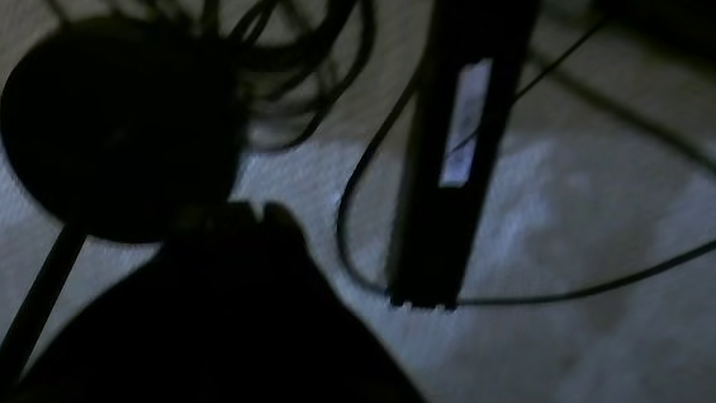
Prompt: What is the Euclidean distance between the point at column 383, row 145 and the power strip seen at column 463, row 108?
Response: 102 mm or so.

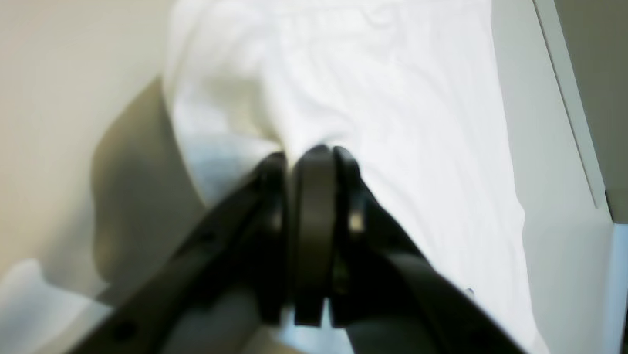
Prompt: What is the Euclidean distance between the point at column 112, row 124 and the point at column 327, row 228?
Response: 122 mm or so.

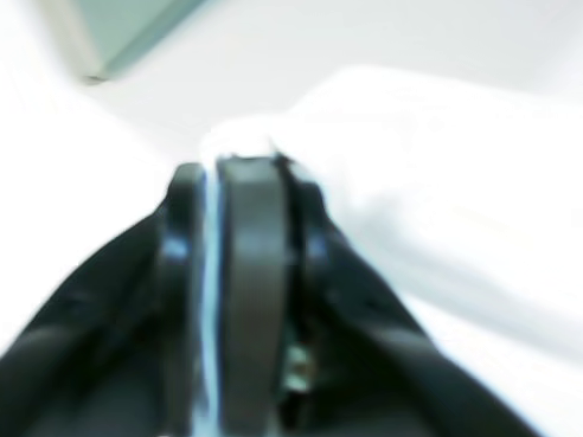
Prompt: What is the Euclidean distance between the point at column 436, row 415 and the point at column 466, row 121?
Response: 161 mm or so.

